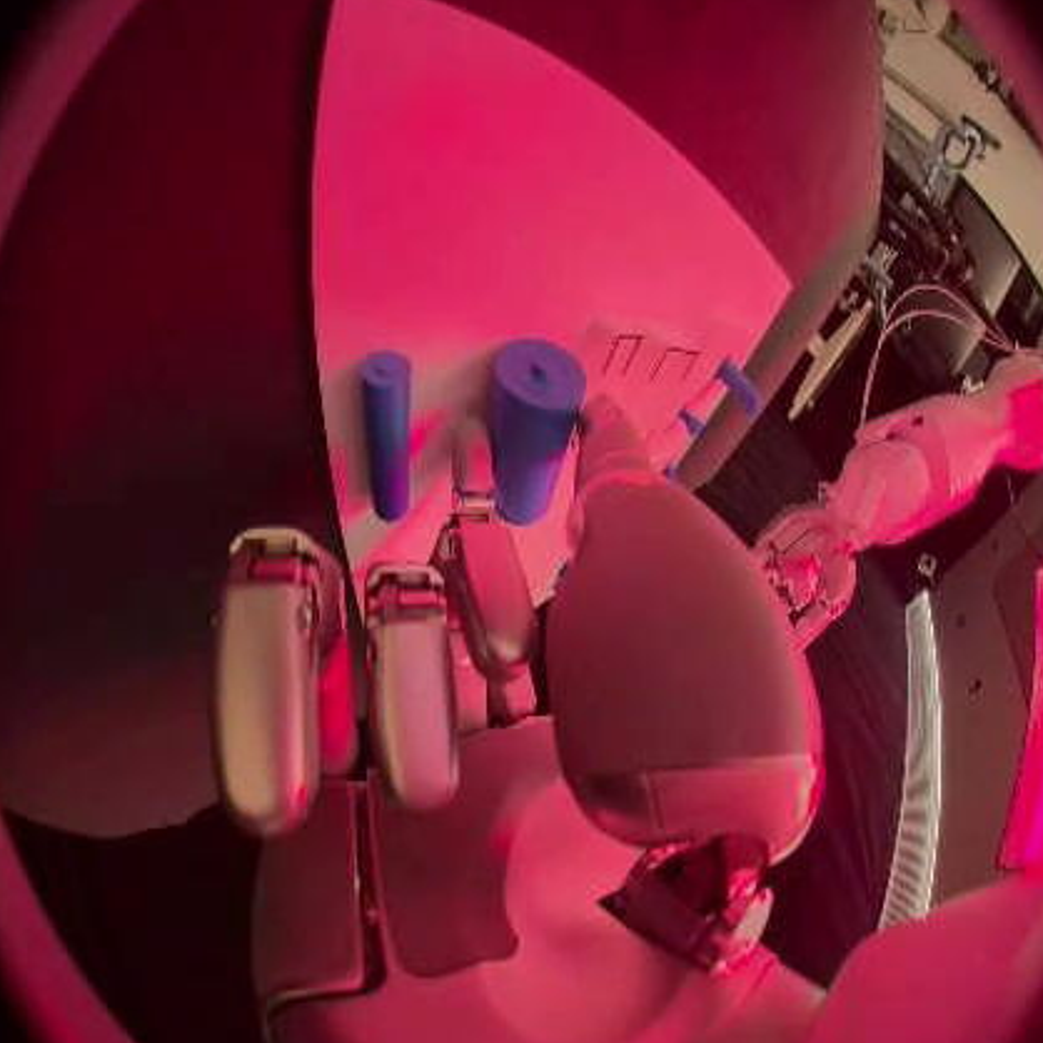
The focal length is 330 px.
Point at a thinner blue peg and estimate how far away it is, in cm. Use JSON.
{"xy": [388, 427], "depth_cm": 9.1}
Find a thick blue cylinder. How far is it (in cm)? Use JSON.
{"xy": [532, 422], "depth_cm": 10.9}
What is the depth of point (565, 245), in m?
0.10
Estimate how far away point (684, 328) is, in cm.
17.8
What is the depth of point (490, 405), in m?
0.13
